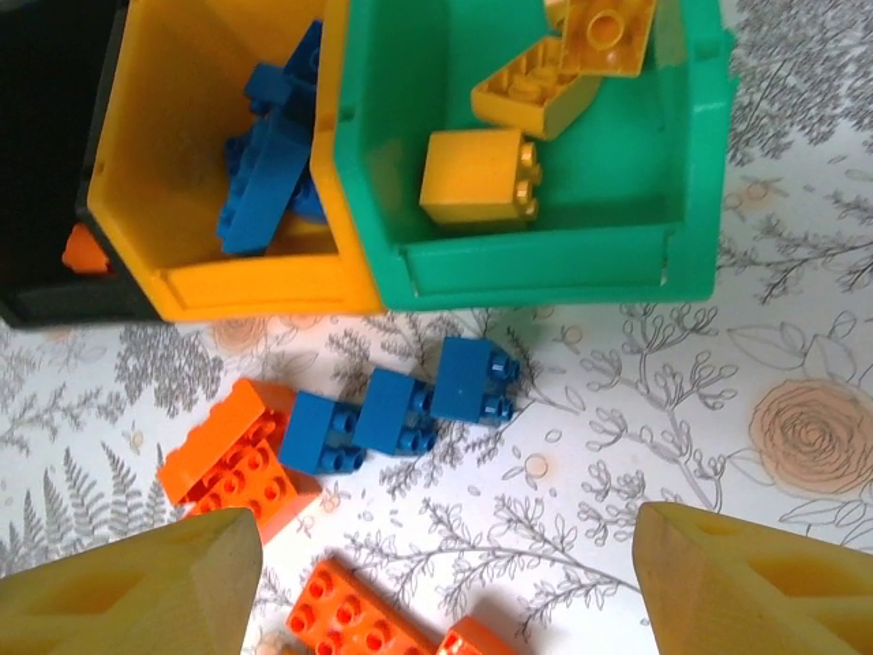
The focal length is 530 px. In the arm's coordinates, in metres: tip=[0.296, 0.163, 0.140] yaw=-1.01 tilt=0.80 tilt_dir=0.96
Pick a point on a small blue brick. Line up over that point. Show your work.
Small blue brick: at (317, 444)
Where the gripper would land: (567, 502)
Offset right in the image ≈ -0.092 m
Offset up in the image ≈ 0.025 m
Image right, in the arm's axes = (cos(yaw), sin(yaw)) = (cos(-1.01), sin(-1.01)) = (0.532, -0.847)
Image up, in the arm's axes = (-sin(yaw), cos(yaw)) = (0.847, 0.532)
Move = offset right * image right + offset up * image up = -0.092 * (0.532, -0.847) + 0.025 * (0.847, 0.532) = (-0.028, 0.091) m
New position = tip + move = (0.296, 0.163) + (-0.028, 0.091) = (0.268, 0.254) m
Length of the move = sqrt((-0.028)^2 + 0.091^2) = 0.095 m
Already lined up (within 0.02 m)? 0.095 >= 0.02, so no
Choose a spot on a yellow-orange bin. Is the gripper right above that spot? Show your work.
Yellow-orange bin: at (188, 57)
Where the gripper would land: (567, 502)
Offset right in the image ≈ -0.159 m
Offset up in the image ≈ 0.215 m
Image right, in the arm's axes = (cos(yaw), sin(yaw)) = (cos(-1.01), sin(-1.01)) = (0.532, -0.847)
Image up, in the arm's axes = (-sin(yaw), cos(yaw)) = (0.847, 0.532)
Move = offset right * image right + offset up * image up = -0.159 * (0.532, -0.847) + 0.215 * (0.847, 0.532) = (0.098, 0.249) m
New position = tip + move = (0.296, 0.163) + (0.098, 0.249) = (0.394, 0.412) m
Length of the move = sqrt(0.098^2 + 0.249^2) = 0.268 m
Lined up (within 0.02 m)? 0.268 >= 0.02, so no
